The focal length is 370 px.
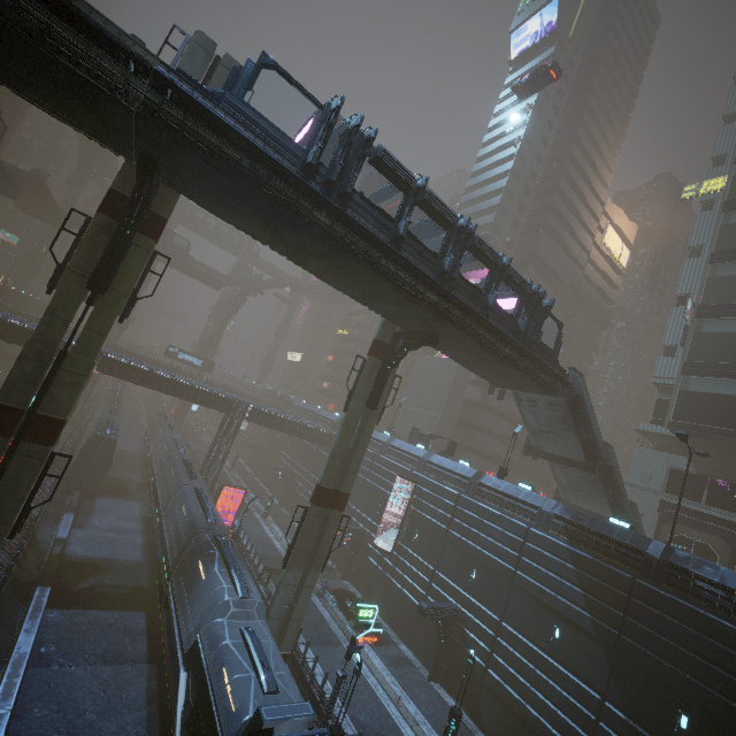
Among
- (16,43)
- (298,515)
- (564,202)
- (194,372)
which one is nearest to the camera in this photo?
(16,43)

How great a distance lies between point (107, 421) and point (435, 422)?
37850 mm

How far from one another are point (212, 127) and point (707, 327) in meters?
44.3

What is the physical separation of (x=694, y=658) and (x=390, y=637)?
18.9m

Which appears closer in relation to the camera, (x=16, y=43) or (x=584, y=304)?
(x=16, y=43)

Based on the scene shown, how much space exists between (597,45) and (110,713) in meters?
92.0

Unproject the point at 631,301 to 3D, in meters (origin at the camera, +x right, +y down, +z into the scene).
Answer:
(56.75, -14.22, 79.12)

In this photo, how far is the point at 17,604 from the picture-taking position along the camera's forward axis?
19188 mm

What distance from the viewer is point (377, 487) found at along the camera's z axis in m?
36.8

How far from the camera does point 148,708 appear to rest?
1661 centimetres

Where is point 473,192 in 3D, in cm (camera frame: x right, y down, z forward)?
(1670, -2783, 5841)

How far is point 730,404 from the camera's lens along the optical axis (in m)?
31.7

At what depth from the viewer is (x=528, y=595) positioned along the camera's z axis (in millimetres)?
22719

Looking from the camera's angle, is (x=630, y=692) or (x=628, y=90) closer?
(x=630, y=692)

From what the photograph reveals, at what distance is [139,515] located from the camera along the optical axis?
34344 mm

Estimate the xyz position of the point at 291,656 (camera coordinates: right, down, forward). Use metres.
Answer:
(-4.39, 16.54, 21.12)

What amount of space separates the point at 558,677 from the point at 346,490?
49.4 feet

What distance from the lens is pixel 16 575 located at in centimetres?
2045

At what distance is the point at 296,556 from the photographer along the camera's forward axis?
19969mm

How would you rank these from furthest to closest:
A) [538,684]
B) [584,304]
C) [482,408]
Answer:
[584,304] → [482,408] → [538,684]

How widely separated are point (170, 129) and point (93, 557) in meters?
28.4

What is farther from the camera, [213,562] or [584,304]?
[584,304]

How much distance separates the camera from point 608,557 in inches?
810
